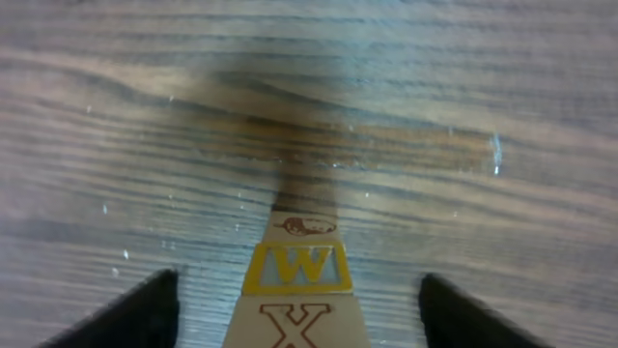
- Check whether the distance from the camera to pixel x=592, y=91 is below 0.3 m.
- yes
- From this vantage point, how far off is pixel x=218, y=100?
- 0.128 m
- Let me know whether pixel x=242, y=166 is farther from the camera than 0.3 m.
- no
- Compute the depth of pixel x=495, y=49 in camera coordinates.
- 0.124 m
